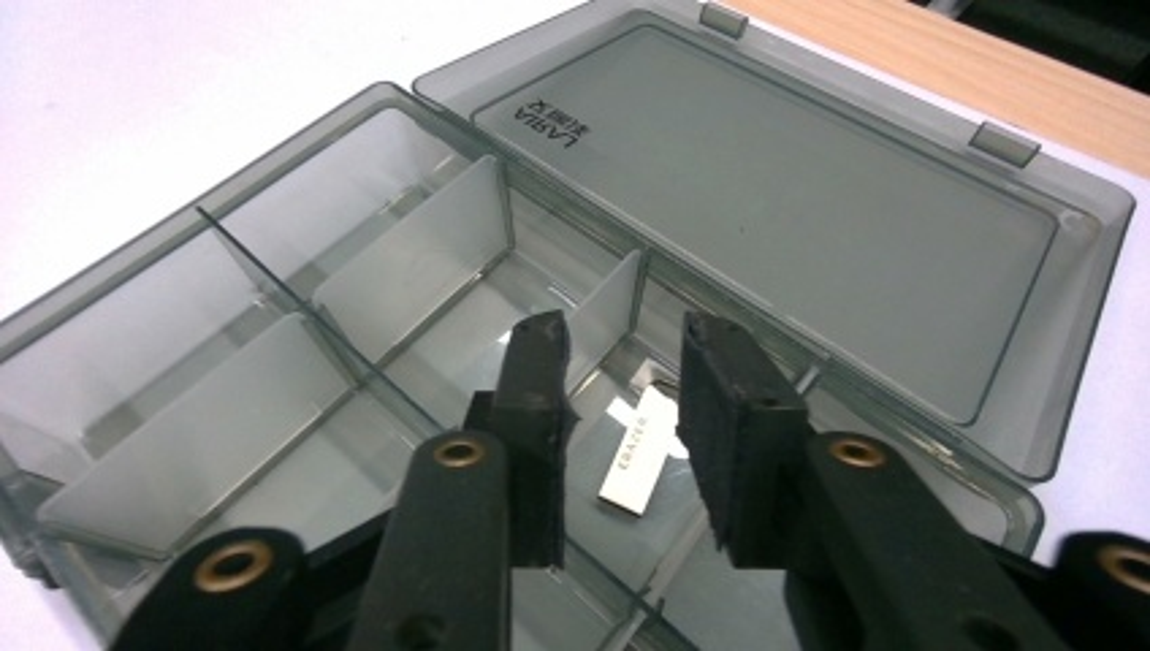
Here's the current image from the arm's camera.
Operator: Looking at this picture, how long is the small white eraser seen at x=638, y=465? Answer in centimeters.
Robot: 3.3 centimeters
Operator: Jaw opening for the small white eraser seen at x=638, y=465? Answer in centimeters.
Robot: 1.3 centimeters
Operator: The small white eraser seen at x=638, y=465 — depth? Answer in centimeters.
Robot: 15.3 centimeters
